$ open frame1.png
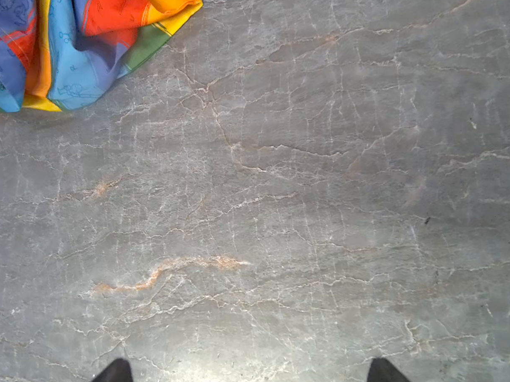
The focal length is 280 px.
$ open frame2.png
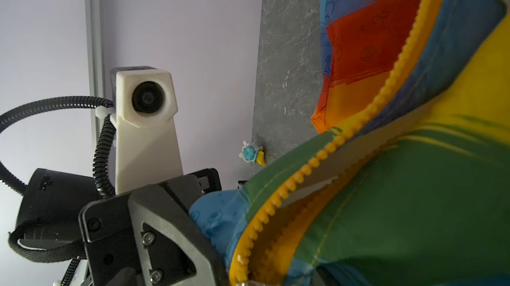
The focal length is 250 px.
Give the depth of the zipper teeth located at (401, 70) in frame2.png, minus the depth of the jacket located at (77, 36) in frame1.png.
-211 millimetres
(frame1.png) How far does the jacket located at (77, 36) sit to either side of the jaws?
left: 173 millimetres
